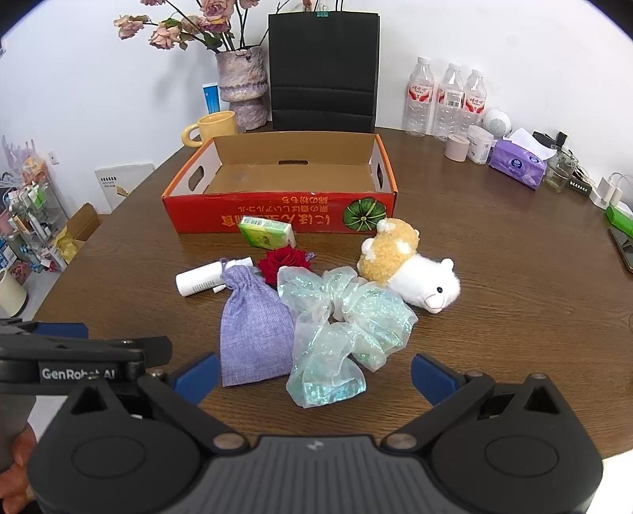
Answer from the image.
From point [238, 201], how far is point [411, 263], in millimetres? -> 234 mm.
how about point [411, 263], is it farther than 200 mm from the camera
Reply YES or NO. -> YES.
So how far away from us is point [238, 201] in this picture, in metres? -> 0.373 m.
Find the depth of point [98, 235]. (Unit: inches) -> 17.7 in.
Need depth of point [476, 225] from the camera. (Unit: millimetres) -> 434 mm.
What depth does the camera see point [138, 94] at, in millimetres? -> 748 mm.
